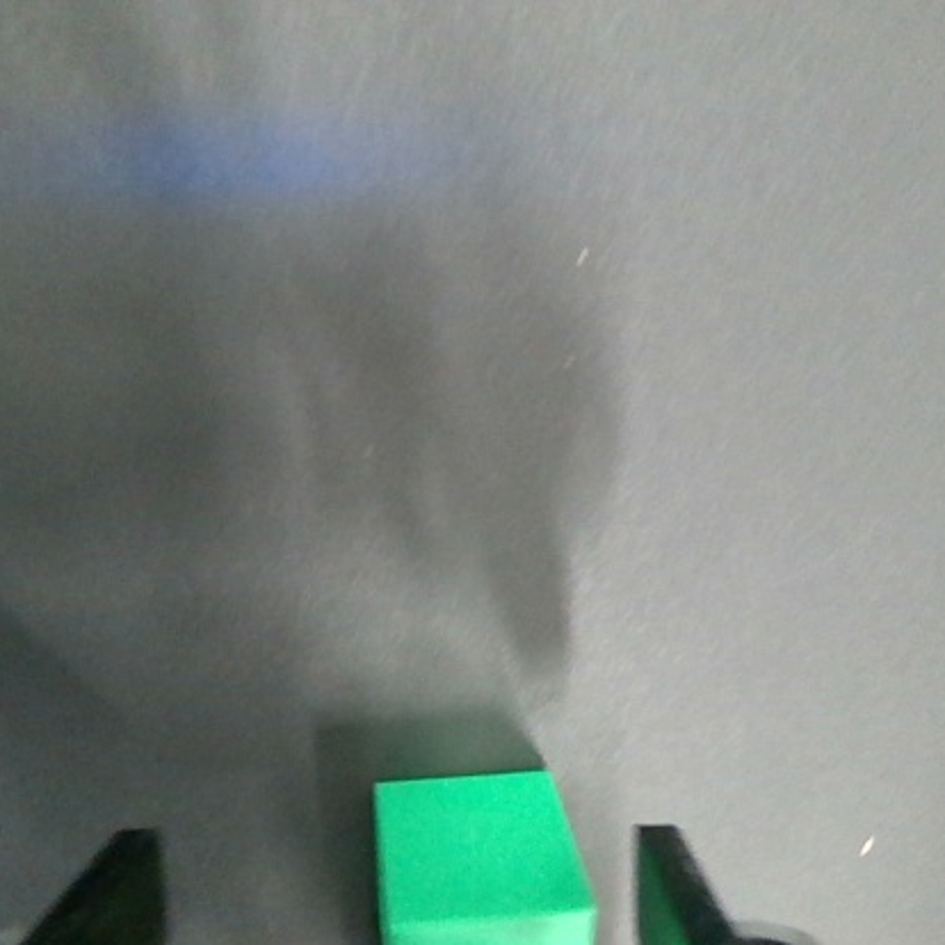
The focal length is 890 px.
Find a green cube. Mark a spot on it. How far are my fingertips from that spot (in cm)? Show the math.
Where the fingertips would meet: pixel (401, 892), depth: about 16.4 cm
Green cube: pixel (487, 911), depth: about 13.9 cm
Ahead = object depth - fingertip depth = 13.9 - 16.4 = -2.5 cm
Right of the fingertips: about 1.5 cm
Down from the fingertips: about -0.6 cm
Total distance = sqrt(ahead^2 + right^2 + down^2) = sqrt((-2.5)^2 + 1.5^2 + (-0.6)^2) = 3.0 cm
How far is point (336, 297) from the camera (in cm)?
12.5
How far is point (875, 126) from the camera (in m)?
0.126
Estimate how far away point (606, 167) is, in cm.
12.3
